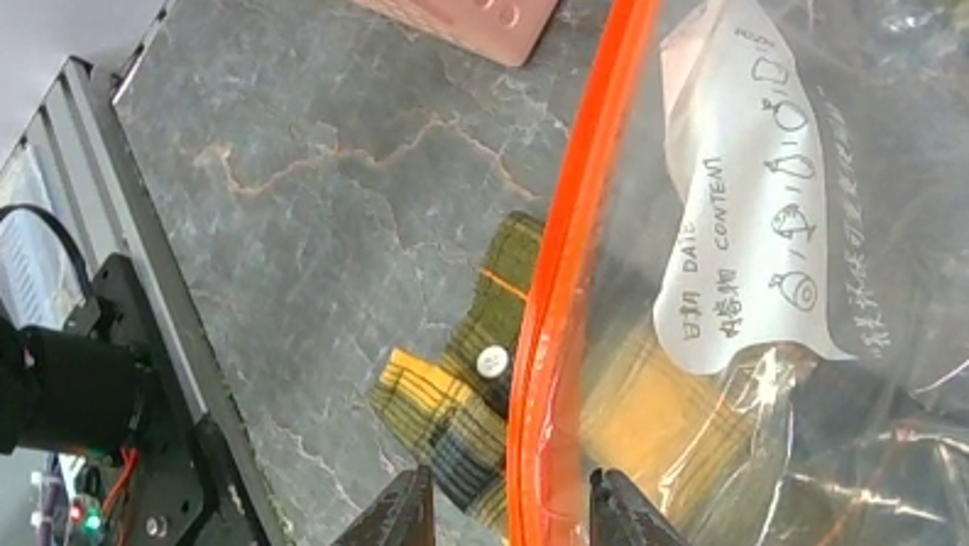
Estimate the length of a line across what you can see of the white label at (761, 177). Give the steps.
Actual span ~ 3.8 cm
Opposite edges: (678, 187), (826, 170)
Span in pixels = sqrt((826 - 678)**2 + (187 - 170)**2) = 149 px
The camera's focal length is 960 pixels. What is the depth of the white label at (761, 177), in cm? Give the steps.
Distance from the camera = focal length * actual span / span in pixels = 960 * 3.8 / 149 = 24.5 cm
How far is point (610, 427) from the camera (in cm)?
23.5
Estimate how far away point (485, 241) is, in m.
0.384
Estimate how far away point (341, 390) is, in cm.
42.1
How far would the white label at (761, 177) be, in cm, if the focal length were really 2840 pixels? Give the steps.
Distance from the camera = focal length * actual span / span in pixels = 2840 * 3.8 / 149 = 72.4 cm
